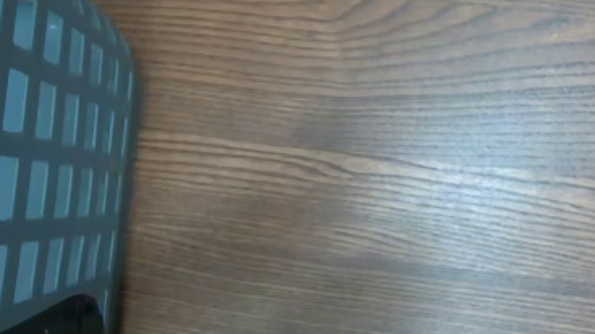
The distance separating the surface at (265, 57) and the surface at (400, 34) is roughly 99 mm.
The estimated depth of the surface at (400, 34) from the camera is 374 mm.
In camera coordinates, the surface at (458, 331) has a depth of 351 mm.
Measured in 3D, the distance from the surface at (358, 63) to the surface at (523, 34) is 123 mm.
The distance between the lens and the surface at (317, 158) is 375 mm.
Relative to the camera, the surface at (523, 34) sits at a depth of 360 mm.
The surface at (196, 200) lies at roughly 385 mm from the camera.
